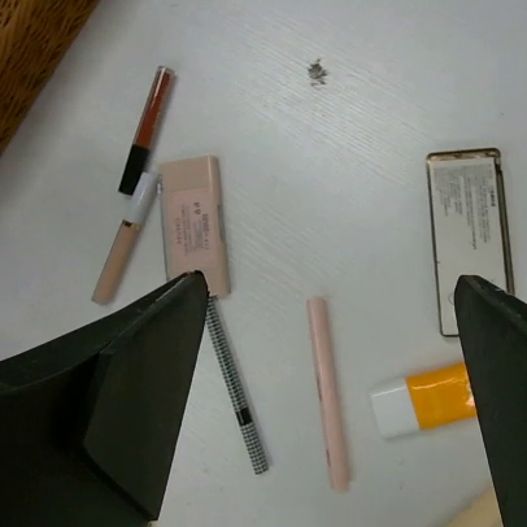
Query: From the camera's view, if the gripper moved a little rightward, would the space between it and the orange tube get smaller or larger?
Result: smaller
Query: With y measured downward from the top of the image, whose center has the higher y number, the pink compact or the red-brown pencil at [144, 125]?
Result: the pink compact
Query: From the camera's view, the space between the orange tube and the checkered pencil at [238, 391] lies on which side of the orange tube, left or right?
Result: left
